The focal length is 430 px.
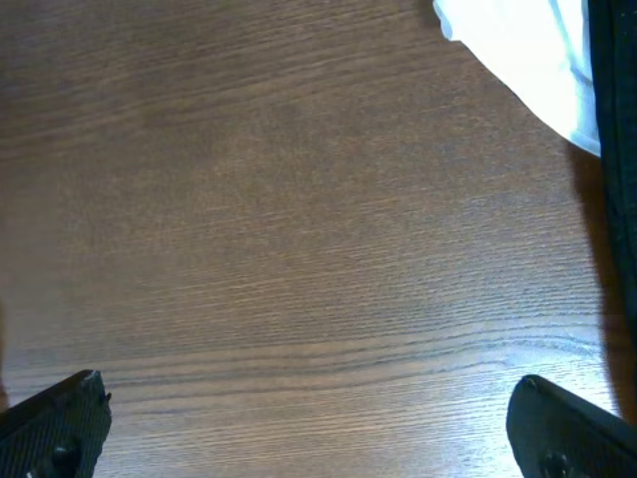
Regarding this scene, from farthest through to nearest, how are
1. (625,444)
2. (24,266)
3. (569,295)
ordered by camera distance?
(24,266), (569,295), (625,444)

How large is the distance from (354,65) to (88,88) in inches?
6.34

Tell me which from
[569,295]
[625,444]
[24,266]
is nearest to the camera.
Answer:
[625,444]

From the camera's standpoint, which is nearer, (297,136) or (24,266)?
(297,136)

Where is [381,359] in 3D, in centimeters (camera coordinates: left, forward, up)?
(-3.7, 25.5, -7.1)

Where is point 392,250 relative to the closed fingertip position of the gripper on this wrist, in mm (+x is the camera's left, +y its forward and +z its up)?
(-45, 154, 28)

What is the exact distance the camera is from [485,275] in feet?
0.808

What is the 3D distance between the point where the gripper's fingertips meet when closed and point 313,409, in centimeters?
17.9

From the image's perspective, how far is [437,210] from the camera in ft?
0.805

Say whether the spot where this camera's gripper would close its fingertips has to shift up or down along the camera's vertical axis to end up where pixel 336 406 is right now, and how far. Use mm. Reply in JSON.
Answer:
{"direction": "down", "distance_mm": 66}

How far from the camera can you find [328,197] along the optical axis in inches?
9.82

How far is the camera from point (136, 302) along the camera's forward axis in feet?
0.867

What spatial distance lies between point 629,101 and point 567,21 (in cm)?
5.2

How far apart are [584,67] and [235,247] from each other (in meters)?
0.214

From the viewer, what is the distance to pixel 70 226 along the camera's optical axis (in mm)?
264

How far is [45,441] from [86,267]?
0.217 meters

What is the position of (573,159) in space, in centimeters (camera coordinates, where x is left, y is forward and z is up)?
(-14.0, 23.8, 4.3)

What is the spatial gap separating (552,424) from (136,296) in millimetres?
241

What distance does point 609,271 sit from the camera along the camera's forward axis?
24.1 centimetres

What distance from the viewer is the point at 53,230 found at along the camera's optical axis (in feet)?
0.870

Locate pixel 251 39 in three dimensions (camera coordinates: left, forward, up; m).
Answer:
(0.039, 0.246, 0.115)

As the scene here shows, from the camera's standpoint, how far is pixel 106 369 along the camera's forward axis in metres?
0.269

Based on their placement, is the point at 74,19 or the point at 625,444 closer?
the point at 625,444

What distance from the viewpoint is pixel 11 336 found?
273 mm

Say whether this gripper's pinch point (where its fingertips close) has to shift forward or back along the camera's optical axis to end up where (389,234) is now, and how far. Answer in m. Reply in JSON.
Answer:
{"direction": "forward", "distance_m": 0.154}

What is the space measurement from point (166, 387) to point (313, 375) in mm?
93
